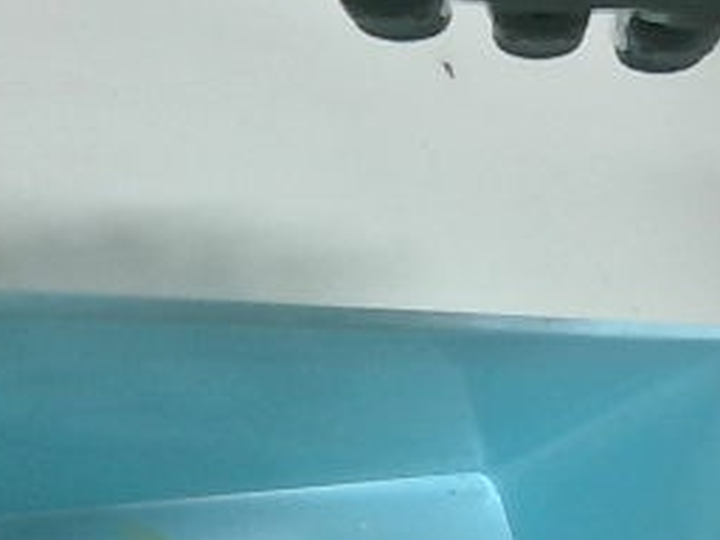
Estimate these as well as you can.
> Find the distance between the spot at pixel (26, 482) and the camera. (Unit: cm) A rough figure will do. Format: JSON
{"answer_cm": 28}
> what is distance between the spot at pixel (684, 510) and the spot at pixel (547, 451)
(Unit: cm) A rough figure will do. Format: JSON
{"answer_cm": 6}
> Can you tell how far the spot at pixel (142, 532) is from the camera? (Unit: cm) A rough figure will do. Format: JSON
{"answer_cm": 32}
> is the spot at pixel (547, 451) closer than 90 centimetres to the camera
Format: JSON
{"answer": true}
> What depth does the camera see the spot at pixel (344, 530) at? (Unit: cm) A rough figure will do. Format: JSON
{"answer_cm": 36}
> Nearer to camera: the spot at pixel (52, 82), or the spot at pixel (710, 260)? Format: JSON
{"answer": "spot at pixel (52, 82)"}
